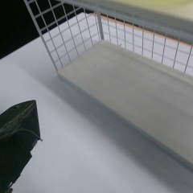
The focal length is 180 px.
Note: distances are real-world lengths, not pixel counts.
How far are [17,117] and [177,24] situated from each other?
11.9 cm

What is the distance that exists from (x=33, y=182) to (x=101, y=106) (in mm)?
167

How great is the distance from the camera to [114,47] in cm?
42.3

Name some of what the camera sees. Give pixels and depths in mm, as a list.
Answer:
- pale flat board (145, 92): 317 mm

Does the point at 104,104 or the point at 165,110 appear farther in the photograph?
the point at 104,104

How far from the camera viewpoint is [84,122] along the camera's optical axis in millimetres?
319

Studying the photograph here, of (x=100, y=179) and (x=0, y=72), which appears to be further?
(x=0, y=72)

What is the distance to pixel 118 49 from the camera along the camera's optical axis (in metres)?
0.416

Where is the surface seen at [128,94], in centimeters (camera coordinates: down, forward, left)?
(-0.4, 32.2, -6.1)

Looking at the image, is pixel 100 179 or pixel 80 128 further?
pixel 80 128

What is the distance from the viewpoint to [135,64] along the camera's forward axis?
372 mm

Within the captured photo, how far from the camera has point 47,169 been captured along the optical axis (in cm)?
27.8

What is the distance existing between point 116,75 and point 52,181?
0.727ft

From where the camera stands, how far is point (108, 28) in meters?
0.505

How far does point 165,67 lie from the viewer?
34.9 cm

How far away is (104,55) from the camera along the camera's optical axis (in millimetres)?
408

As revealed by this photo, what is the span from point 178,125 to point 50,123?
0.223 m

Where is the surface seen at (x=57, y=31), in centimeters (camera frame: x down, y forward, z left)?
(-20.1, 55.0, 12.1)
